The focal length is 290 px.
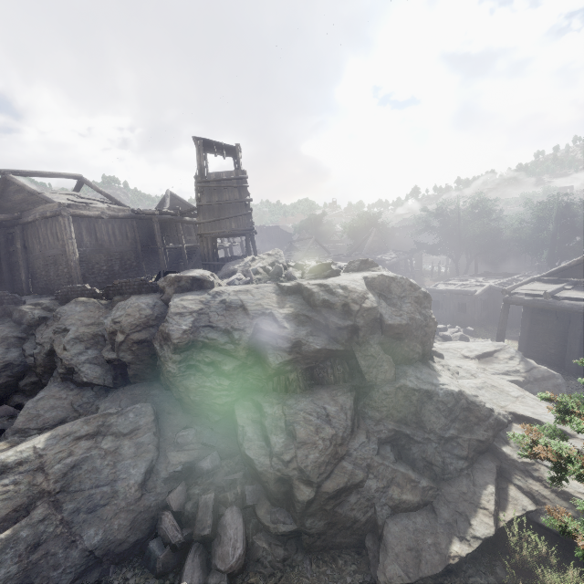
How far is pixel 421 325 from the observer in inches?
454

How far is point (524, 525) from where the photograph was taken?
7.28m

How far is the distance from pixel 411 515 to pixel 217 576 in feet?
16.5

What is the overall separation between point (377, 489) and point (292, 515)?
236 cm

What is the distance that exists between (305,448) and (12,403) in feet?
47.3

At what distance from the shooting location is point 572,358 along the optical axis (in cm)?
1606

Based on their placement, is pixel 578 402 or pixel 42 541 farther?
pixel 42 541

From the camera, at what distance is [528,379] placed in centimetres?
1402

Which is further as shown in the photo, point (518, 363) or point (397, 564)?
point (518, 363)

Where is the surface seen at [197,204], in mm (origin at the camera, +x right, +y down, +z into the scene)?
(-6196, -5717, 19156)

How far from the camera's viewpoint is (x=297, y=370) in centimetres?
988

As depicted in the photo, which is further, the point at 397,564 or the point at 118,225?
the point at 118,225

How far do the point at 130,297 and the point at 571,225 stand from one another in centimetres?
4093

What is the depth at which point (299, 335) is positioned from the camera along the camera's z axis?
32.5 ft

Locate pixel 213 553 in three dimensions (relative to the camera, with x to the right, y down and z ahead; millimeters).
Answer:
(-1932, 6474, 7230)

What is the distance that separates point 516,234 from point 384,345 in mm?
33872

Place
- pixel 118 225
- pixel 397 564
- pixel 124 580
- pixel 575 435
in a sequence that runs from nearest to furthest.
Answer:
pixel 397 564, pixel 124 580, pixel 575 435, pixel 118 225

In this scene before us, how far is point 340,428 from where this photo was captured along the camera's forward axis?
8.55 meters

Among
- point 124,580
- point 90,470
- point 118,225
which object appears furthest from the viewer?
point 118,225

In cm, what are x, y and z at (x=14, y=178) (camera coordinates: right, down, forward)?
(-1824, -746, 1917)

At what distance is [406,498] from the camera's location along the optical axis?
7.86m

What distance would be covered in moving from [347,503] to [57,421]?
1093cm

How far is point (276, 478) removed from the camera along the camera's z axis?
7.70m
